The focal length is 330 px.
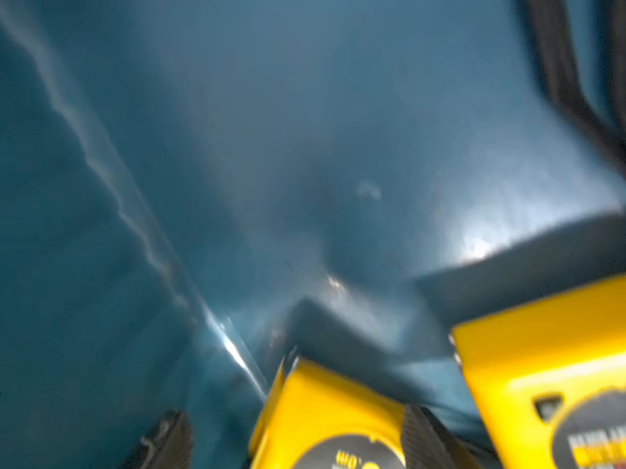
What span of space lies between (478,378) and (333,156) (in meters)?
0.06

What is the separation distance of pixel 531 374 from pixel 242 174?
7.9 cm

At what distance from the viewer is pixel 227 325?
0.357 feet

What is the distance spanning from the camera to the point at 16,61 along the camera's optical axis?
7.4 cm

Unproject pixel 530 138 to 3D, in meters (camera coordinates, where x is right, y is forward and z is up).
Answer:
(0.046, 0.077, 0.019)

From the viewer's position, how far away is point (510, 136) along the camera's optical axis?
0.08 metres

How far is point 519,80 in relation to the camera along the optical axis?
0.236 ft

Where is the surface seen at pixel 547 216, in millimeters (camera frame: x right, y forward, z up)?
(54, 84, 4)

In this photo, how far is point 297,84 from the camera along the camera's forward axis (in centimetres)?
7.6

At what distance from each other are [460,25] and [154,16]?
6.5cm

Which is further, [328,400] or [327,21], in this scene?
[328,400]

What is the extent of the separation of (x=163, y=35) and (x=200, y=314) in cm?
7.5

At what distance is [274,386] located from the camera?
107mm

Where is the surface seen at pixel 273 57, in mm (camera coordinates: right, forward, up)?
(-9, 74, 37)

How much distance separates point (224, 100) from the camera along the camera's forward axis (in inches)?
3.12

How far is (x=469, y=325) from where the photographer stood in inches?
3.59

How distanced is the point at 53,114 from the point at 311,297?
0.08 m

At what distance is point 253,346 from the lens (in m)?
0.11

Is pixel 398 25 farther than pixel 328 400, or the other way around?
pixel 328 400

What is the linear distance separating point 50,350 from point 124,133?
0.05m
